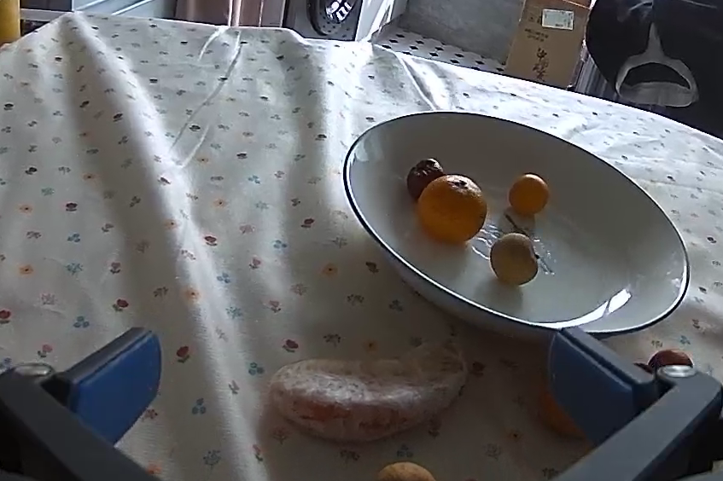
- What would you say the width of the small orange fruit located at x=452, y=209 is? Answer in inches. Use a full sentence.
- The true width of the small orange fruit located at x=452, y=209 is 1.5 inches.
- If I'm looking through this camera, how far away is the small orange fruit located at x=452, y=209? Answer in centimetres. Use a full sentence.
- Relative to the camera, the small orange fruit located at x=452, y=209 sits at a depth of 34.3 centimetres.
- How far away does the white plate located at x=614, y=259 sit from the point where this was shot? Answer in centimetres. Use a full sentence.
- From where the picture was taken, the white plate located at x=614, y=259 is about 36.4 centimetres away.
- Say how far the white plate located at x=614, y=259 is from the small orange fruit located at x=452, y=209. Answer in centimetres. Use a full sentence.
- The white plate located at x=614, y=259 and the small orange fruit located at x=452, y=209 sit about 11.1 centimetres from each other.
